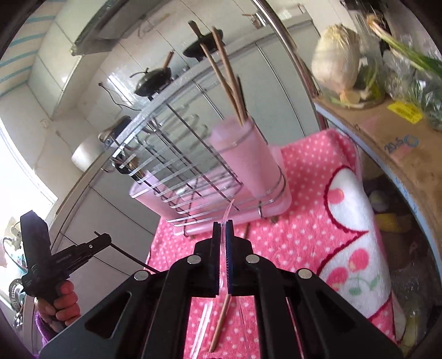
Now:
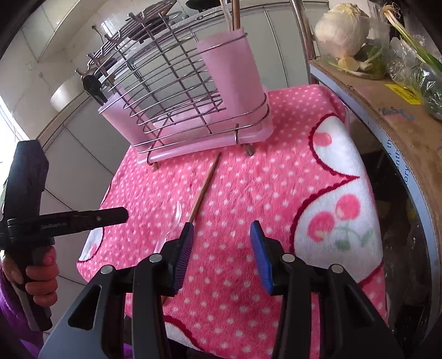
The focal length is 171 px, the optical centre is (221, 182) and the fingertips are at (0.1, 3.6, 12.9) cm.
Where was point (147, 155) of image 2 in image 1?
[182, 229]
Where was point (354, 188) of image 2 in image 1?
[364, 242]
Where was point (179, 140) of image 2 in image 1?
[211, 217]
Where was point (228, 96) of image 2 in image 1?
[249, 182]
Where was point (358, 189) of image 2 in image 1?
[367, 242]
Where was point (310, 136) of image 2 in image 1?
[324, 195]
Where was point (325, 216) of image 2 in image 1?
[339, 270]
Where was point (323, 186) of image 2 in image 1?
[338, 245]
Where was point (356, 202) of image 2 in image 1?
[366, 254]
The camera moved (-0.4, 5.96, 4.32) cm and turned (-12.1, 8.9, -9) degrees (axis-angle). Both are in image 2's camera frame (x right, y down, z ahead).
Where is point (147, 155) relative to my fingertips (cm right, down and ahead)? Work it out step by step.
Same point in image 1: (182, 229)
Lens distortion: too large to triangulate
Estimated depth ~ 30.6 cm
Right of the camera ~ -14.5 cm
Down from the camera ~ -5.2 cm
From the fingertips = (right, down, depth) - fingertips = (-14.5, -5.2, 30.6) - (0.1, 3.6, 12.9) = (-14.6, -8.8, 17.7) cm
Would the fingertips close on that exact spot? no
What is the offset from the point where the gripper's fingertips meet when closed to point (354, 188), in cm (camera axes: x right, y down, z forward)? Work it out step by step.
Same point in image 1: (364, 242)
Lens distortion: too large to triangulate
Estimated depth ~ 14.8 cm
Right of the camera ~ 14.8 cm
Down from the camera ~ 0.7 cm
From the fingertips = (right, down, depth) - fingertips = (14.8, 0.7, 14.8) - (0.1, 3.6, 12.9) = (14.7, -2.9, 1.9) cm
Would the fingertips close on that exact spot? no
